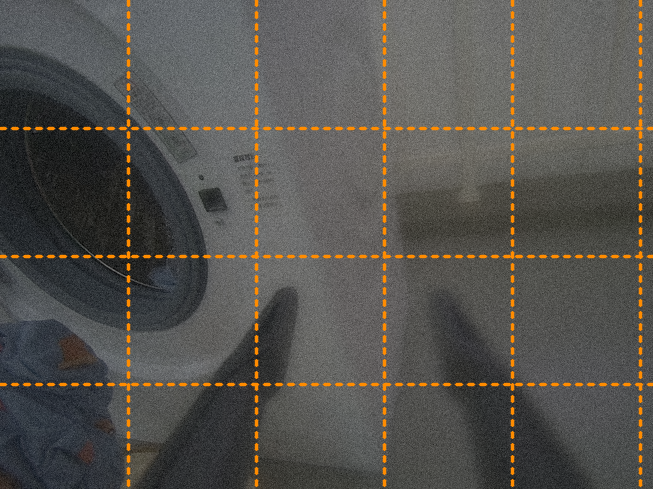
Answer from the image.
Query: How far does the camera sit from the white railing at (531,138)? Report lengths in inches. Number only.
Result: 39
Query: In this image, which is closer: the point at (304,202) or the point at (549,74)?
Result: point at (304,202)
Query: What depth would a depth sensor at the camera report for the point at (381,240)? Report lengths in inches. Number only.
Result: 21
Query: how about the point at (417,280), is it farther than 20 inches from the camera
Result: Yes
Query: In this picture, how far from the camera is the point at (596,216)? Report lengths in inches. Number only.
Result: 35
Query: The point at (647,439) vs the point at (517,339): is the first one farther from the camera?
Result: No
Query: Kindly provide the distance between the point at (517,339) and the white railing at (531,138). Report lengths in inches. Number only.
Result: 26
